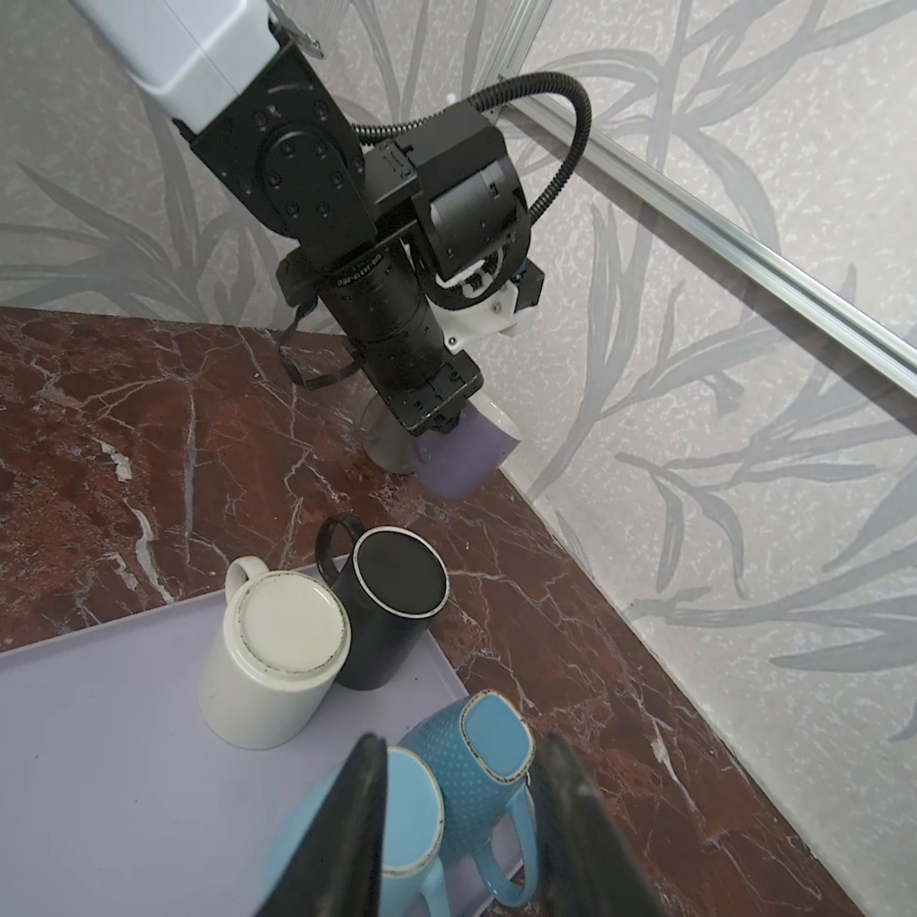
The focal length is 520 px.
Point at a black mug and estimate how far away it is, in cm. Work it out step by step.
Position in the image: (389, 586)
Edge pixels: (342, 604), (448, 586)
Span in pixels = sqrt((448 - 342)^2 + (604 - 586)^2) = 108 px
Actual span ≈ 7.9 cm
Distance from the camera = focal length * actual span / span in pixels = 520 * 7.9 / 108 = 38.0 cm
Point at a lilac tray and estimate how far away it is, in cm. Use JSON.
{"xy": [31, 780], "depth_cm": 28.4}
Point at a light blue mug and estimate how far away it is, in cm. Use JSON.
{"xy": [415, 800], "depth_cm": 27.3}
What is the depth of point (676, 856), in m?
0.453
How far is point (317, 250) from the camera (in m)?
0.252
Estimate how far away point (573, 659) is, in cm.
56.1
